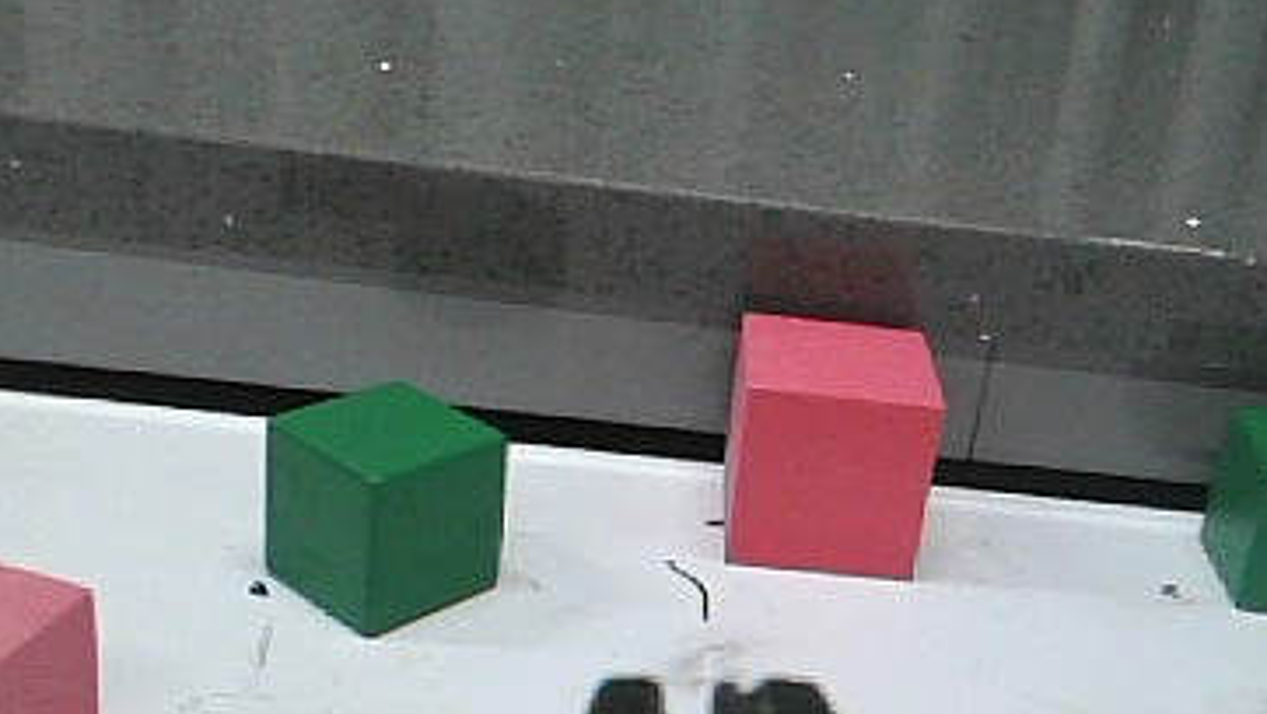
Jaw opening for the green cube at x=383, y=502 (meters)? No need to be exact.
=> 0.06 meters
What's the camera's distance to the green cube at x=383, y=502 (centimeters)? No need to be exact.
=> 45 centimeters
